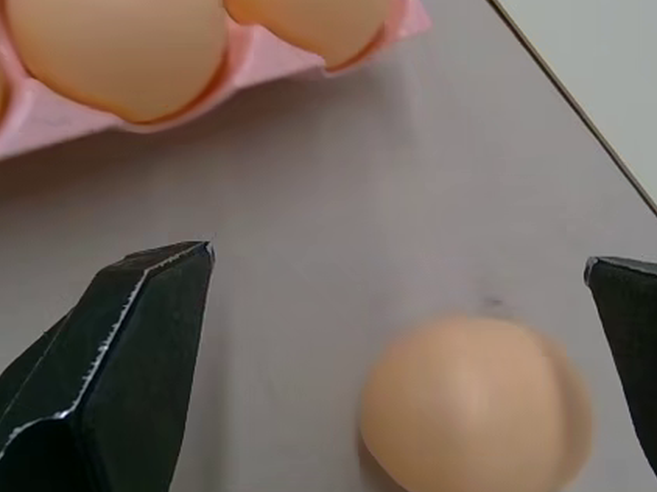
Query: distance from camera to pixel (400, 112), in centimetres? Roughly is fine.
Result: The depth is 18 centimetres.
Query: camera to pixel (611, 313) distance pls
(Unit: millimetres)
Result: It's roughly 93 millimetres from the lens.
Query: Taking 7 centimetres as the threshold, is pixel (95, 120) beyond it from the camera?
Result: Yes
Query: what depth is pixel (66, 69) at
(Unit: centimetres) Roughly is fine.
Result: Looks like 11 centimetres.
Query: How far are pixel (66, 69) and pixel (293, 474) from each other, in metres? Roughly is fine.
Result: Looks like 0.09 metres.
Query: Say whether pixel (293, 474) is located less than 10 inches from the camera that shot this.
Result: Yes
